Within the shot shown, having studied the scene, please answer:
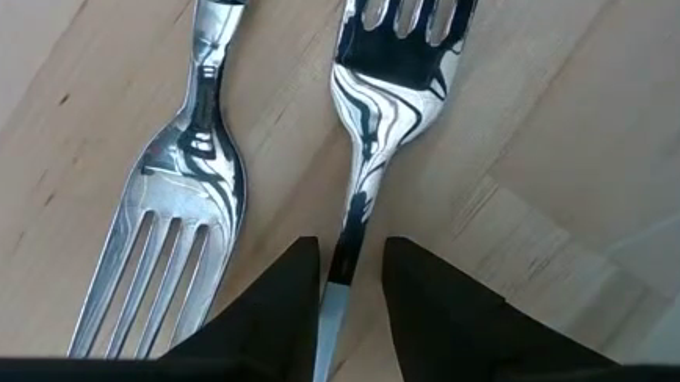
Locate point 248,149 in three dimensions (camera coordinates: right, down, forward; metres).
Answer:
(-0.019, -0.009, 0.104)

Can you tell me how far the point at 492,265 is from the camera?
0.106 m

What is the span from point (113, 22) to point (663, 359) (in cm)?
13.2

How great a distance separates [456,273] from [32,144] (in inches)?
3.55

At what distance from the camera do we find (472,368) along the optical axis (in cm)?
6.6

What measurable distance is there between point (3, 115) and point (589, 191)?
123 millimetres

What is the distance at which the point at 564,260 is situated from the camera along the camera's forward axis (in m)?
0.106

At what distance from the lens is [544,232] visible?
0.345ft

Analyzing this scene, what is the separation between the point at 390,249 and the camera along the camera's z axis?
0.101 metres

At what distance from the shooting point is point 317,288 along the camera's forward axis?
0.090 m

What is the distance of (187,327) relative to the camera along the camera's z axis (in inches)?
4.22

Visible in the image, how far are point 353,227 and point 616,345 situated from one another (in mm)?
59

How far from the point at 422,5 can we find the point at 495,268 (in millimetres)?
55

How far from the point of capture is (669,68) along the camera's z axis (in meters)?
0.101

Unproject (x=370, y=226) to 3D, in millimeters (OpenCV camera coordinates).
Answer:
(6, 7, 106)

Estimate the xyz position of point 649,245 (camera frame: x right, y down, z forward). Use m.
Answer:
(0.061, 0.011, 0.105)

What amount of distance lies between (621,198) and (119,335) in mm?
108

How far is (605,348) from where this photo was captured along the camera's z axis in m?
0.108
